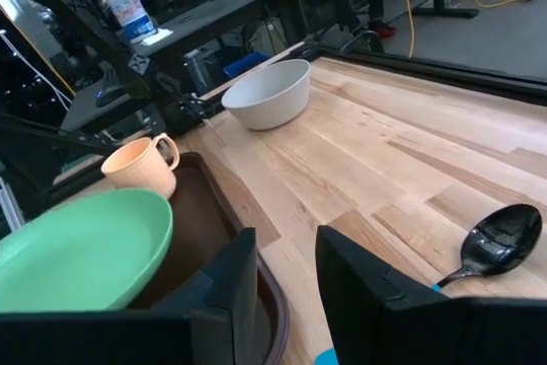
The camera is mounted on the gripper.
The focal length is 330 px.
Question: Say how far the tool tip is from the cup at x=136, y=167. Use centimeters. Just the number.
Answer: 40.6

Question: Say how far the tool tip is from the brown tray at x=205, y=231. Use centimeters. Just the number.
Answer: 32.9

